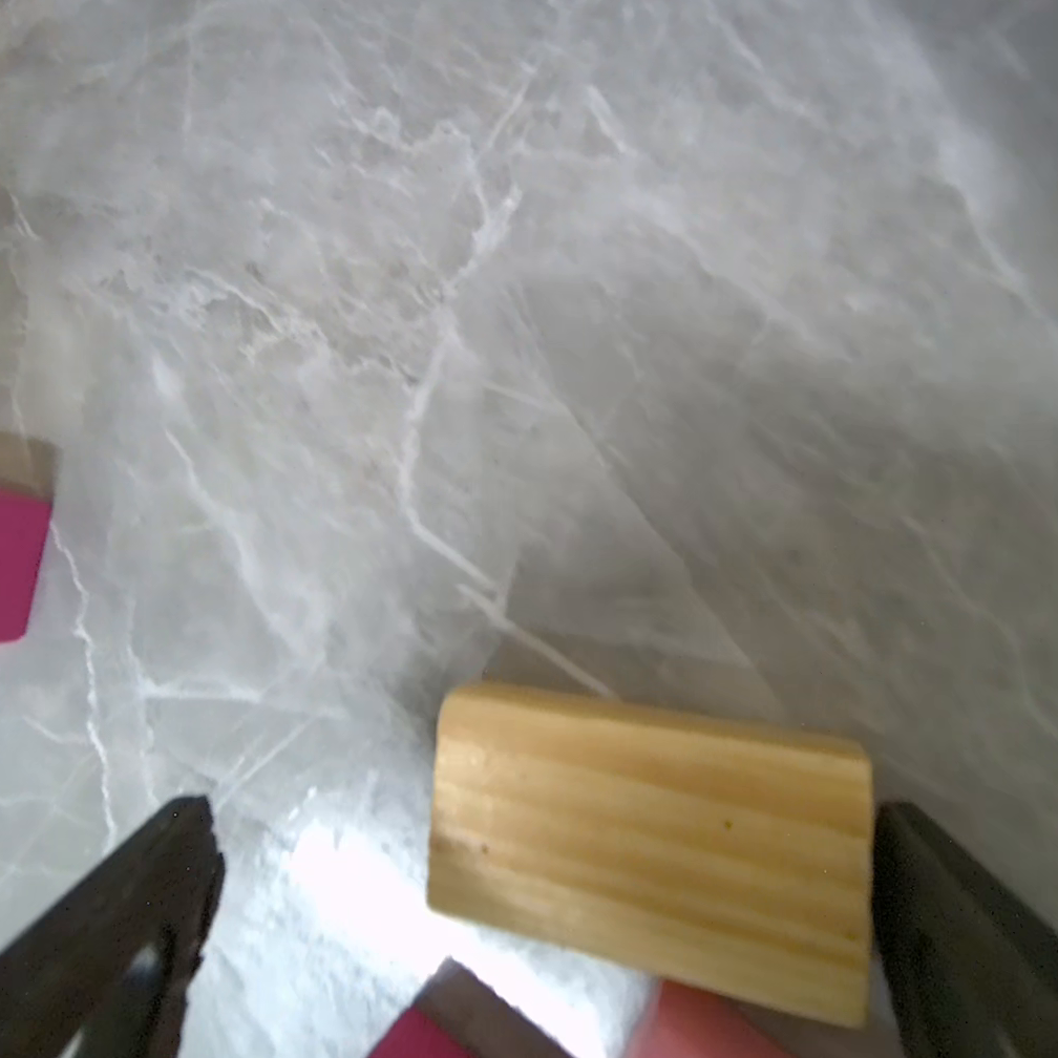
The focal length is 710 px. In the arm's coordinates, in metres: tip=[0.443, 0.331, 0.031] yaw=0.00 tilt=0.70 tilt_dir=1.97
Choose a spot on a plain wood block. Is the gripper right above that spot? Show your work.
Plain wood block: pixel (647, 847)
Where the gripper would land: (553, 836)
Error right in the image: about 0.013 m
Error up in the image: about 0.000 m
Image right, in the arm's axes = (cos(yaw), sin(yaw)) = (cos(0.00), sin(0.00)) = (1.000, 0.000)
Image up, in the arm's axes = (-sin(yaw), cos(yaw)) = (0.000, 1.000)
Move = error right * image right + error up * image up = 0.013 * (1.000, 0.000) + 0.000 * (0.000, 1.000) = (0.013, 0.000) m
New position = tip + move = (0.443, 0.331) + (0.013, 0.000) = (0.456, 0.331) m
Distance to move = sqrt(0.013^2 + 0.000^2) = 0.013 m
Lined up (within 0.02 m)? 0.013 < 0.02, so yes
